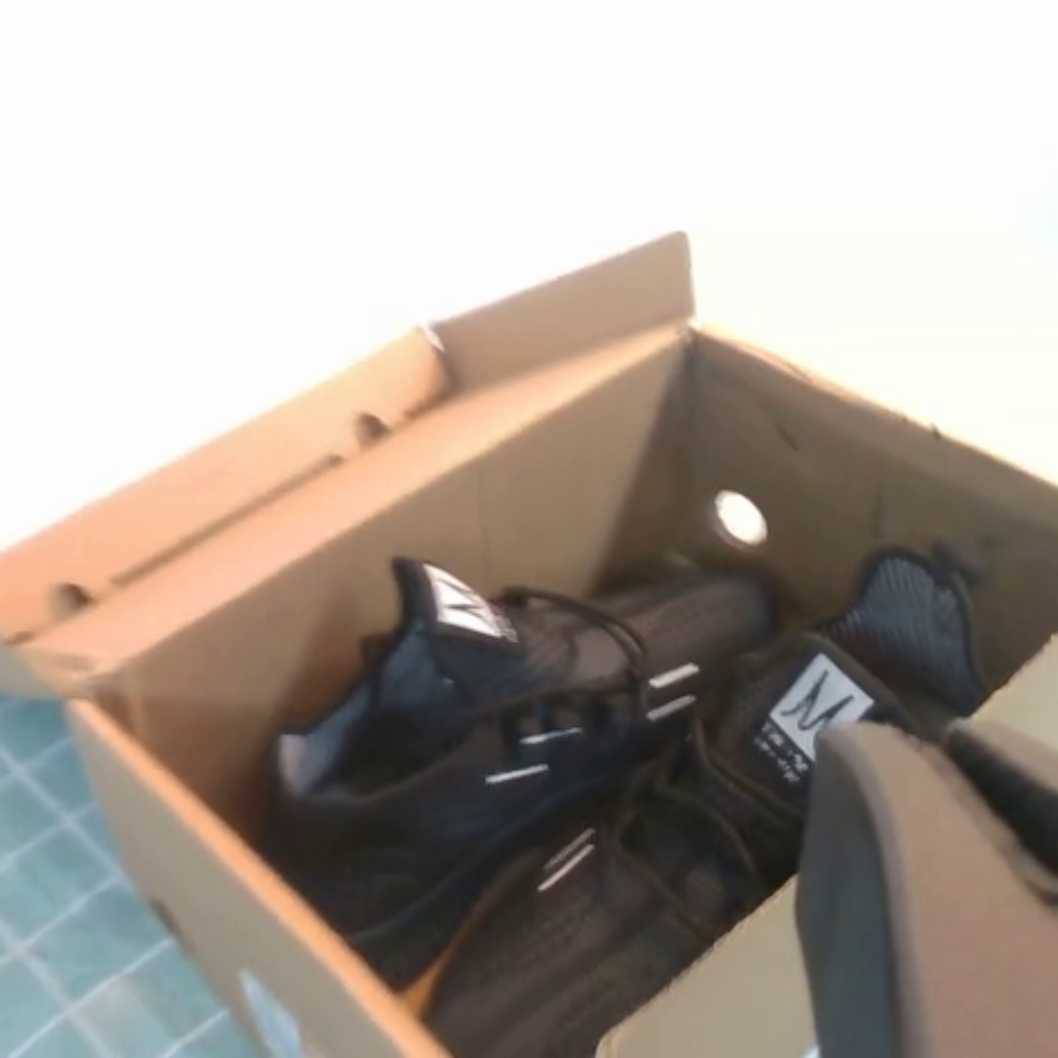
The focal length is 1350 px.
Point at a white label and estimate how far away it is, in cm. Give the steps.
Position in the image: (461, 609)
Edges: (432, 590), (510, 642)
Apparent span = sqrt((510 - 432)^2 + (642 - 590)^2) = 94 px
Actual span ≈ 3.5 cm
Depth = focal length * actual span / apparent span = 1350 * 3.5 / 94 = 50.3 cm
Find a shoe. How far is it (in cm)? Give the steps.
Position in the image: (502, 710)
Edges: (402, 612), (589, 799)
Apparent span = sqrt((589 - 402)^2 + (799 - 612)^2) = 264 px
Actual span ≈ 10.2 cm
Depth = focal length * actual span / apparent span = 1350 * 10.2 / 264 = 52.2 cm
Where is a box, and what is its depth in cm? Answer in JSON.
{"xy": [551, 439], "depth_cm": 56.9}
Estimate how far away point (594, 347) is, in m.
0.658
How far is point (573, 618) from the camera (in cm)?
54.1
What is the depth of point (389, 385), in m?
0.763
